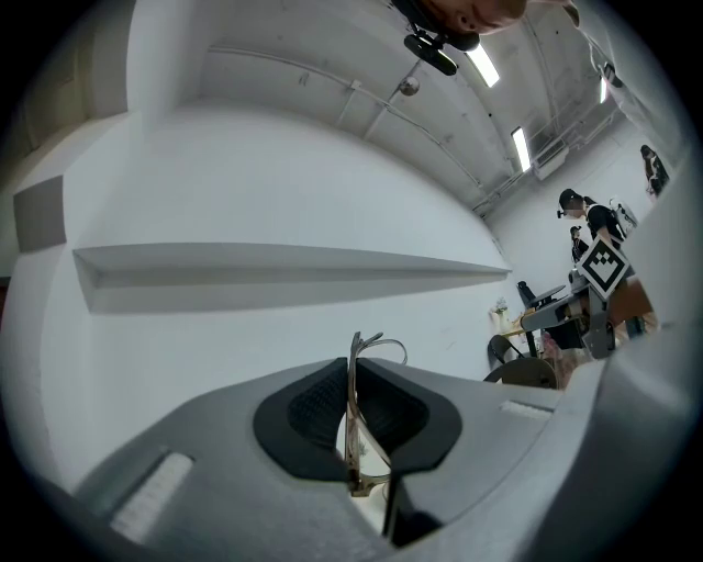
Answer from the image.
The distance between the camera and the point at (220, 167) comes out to 0.5 m.
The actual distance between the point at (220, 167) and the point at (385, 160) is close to 1.5 m.
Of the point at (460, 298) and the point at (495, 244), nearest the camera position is the point at (460, 298).
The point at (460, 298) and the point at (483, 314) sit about 0.5 m from each other.
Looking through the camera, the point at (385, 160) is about 1.5 m away.
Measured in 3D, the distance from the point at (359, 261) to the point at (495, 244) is 4.1 m.
